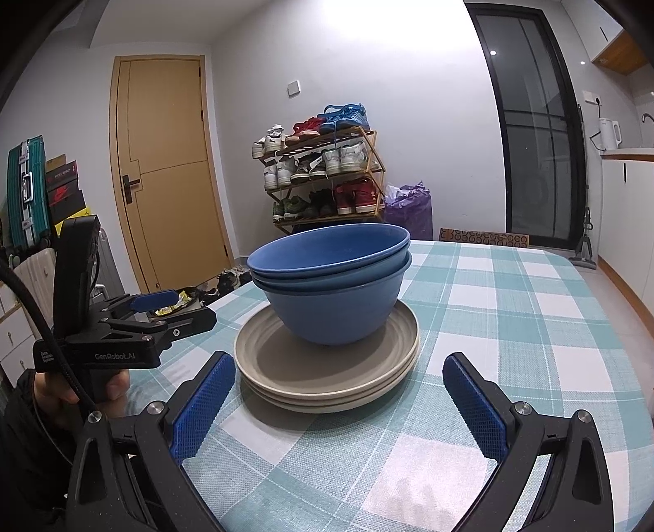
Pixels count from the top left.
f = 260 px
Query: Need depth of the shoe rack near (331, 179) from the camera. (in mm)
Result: 1279 millimetres
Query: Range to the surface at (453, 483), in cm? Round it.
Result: 11 centimetres
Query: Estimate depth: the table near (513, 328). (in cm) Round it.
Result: 25 centimetres
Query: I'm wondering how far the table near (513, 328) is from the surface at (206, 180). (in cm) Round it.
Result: 230 centimetres
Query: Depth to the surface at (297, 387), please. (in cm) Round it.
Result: 21 centimetres
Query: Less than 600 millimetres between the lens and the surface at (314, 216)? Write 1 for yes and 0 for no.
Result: 0
